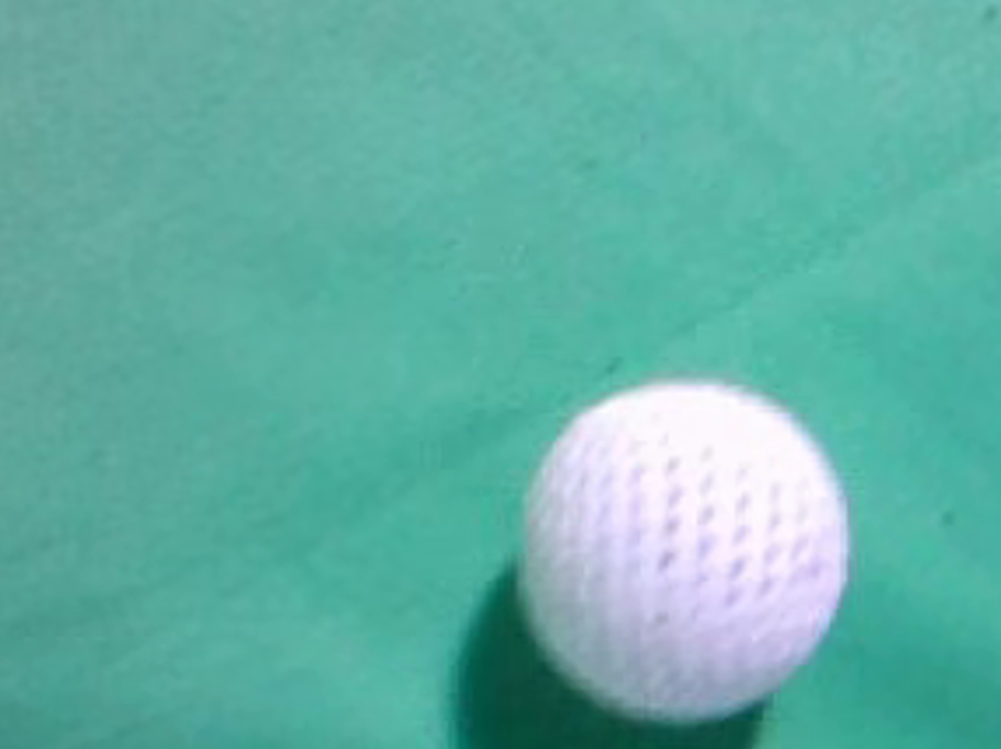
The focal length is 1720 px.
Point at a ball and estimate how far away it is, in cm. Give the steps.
Location: (684, 572)
Opposite edges: (682, 383), (682, 722)
Size in pixels = 722 - 383 = 339 px
Real size ≈ 4.0 cm
Depth = focal length × real size / size in pixels = 1720 × 4.0 / 339 = 20.3 cm
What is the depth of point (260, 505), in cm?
23.2
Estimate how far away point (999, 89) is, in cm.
24.9
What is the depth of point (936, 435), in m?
0.241
